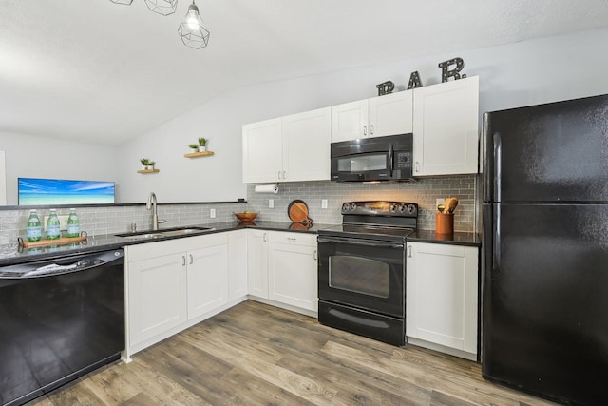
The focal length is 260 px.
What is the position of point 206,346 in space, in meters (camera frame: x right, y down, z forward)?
(-0.80, 1.18, 2.16)

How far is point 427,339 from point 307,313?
1.15m

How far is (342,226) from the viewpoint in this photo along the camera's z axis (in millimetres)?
2746

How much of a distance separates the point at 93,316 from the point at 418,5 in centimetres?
318

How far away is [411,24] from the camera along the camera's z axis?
216 centimetres

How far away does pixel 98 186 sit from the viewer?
5.33 meters

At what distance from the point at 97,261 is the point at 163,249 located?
46 centimetres

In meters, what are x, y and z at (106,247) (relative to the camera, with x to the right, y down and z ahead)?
(-1.36, 0.31, 1.82)

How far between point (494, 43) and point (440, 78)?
467 mm

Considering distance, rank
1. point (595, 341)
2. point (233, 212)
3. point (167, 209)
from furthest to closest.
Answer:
1. point (233, 212)
2. point (167, 209)
3. point (595, 341)

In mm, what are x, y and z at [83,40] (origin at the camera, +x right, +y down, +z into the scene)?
(-2123, -1561, 2535)

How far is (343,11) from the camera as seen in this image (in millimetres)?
2082

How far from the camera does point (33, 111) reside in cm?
377

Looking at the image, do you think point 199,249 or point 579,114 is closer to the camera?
point 579,114

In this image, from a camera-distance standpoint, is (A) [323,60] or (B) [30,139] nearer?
(A) [323,60]

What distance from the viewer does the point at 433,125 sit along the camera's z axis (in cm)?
221

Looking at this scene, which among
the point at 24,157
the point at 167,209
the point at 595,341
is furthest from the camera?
the point at 24,157

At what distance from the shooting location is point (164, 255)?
7.16 feet

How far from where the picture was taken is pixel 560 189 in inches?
58.6

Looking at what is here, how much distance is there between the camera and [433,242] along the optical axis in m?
2.01

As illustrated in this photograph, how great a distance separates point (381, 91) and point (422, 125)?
640 millimetres

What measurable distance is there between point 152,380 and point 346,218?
7.04 feet

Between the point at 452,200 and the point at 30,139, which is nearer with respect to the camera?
the point at 452,200
